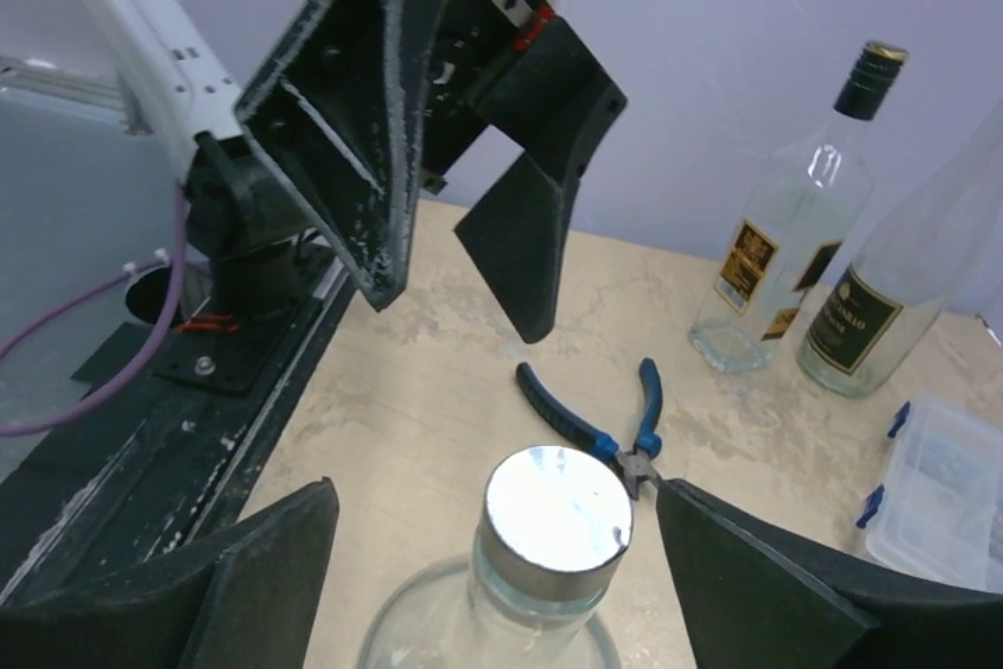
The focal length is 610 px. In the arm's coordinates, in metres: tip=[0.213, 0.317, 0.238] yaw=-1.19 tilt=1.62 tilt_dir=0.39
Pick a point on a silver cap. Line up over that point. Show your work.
Silver cap: pixel (555, 523)
Going straight down, the gripper lands at: (497, 490)
Error right in the image ≈ 0.010 m
Error up in the image ≈ -0.016 m
Image right, in the arm's axes = (cos(yaw), sin(yaw)) = (cos(-1.19), sin(-1.19)) = (0.372, -0.928)
Image up, in the arm's axes = (-sin(yaw), cos(yaw)) = (0.928, 0.372)
Move = error right × image right + error up × image up = 0.010 × (0.372, -0.928) + (-0.016) × (0.928, 0.372) = (-0.011, -0.015) m
New position = tip + move = (0.213, 0.317) + (-0.011, -0.015) = (0.202, 0.302) m
Length of the move = √((-0.011)² + (-0.015)²) = 0.019 m
Lined up to begin with (within 0.02 m)? 0.019 < 0.02, so yes
